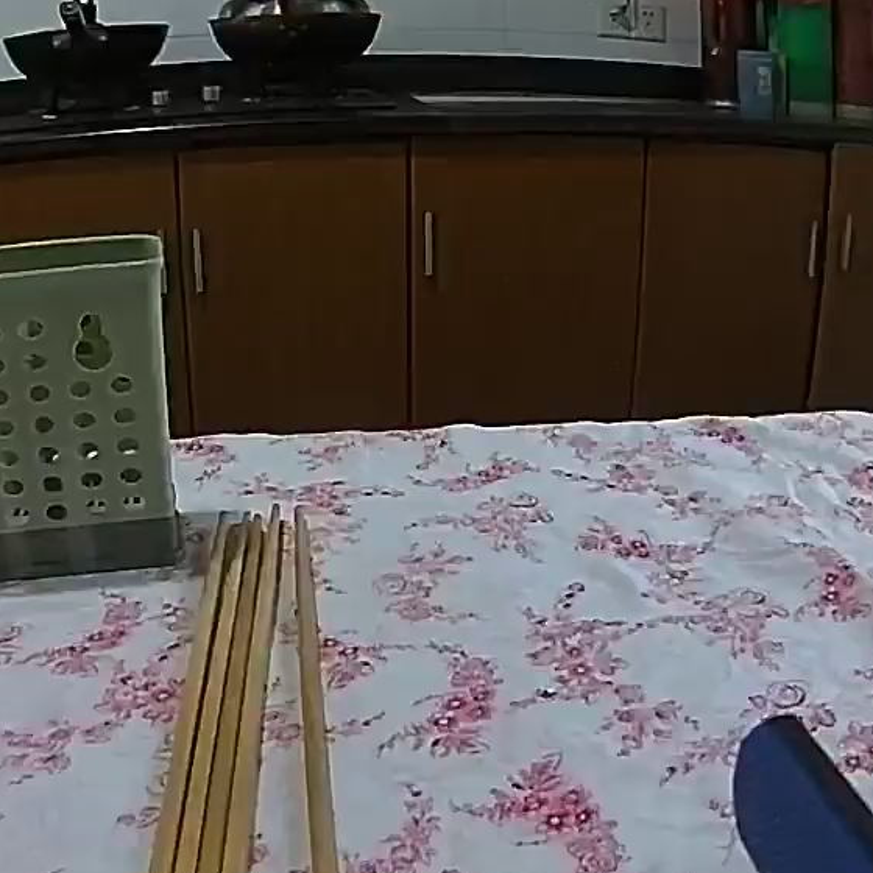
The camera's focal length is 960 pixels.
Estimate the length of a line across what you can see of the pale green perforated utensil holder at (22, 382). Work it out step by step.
Actual size ≈ 15.7 cm
Opposite edges: (7, 246), (38, 576)
Size in pixels = sqrt((38 - 7)^2 + (576 - 246)^2) = 331 px
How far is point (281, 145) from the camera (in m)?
1.497
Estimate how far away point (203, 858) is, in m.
0.267
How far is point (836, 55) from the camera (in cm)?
178.9
